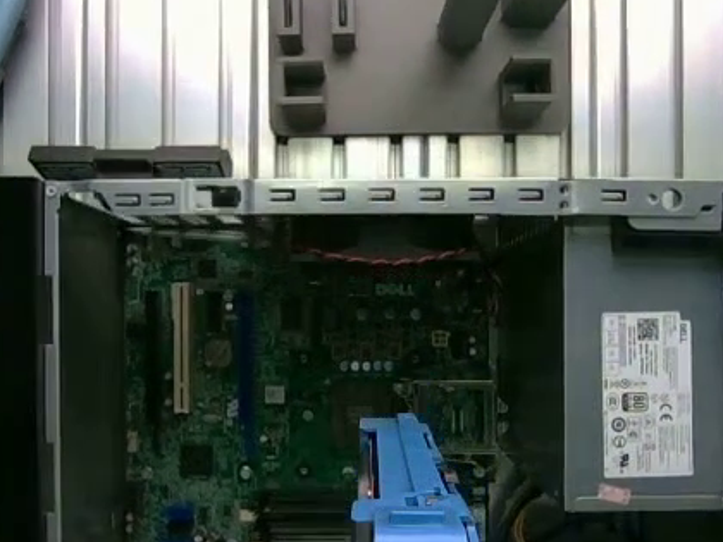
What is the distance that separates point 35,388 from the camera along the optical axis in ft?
0.98

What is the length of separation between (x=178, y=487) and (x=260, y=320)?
12.5cm

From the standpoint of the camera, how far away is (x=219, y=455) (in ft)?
1.48

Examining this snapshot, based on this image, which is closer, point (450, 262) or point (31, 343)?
point (31, 343)

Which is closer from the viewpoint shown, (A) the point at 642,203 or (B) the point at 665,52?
(A) the point at 642,203

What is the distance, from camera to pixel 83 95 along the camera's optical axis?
19.00 inches

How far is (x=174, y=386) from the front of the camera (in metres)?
0.44

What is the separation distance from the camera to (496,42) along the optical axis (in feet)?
1.57

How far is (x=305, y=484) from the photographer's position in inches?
17.65

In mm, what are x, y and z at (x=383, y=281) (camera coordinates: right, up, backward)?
(14, -7, -456)

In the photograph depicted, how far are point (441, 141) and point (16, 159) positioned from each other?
296 mm

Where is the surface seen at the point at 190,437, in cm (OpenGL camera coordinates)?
(-11.4, -11.2, -45.0)

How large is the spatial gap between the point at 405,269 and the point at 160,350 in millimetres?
171

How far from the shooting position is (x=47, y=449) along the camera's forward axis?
0.993ft

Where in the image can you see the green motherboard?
(303,353)

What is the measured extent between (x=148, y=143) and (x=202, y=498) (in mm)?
246

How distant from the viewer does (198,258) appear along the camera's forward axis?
0.46m

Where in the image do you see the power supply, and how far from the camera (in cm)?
[649, 389], 31.4 cm

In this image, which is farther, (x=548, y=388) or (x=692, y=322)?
(x=548, y=388)
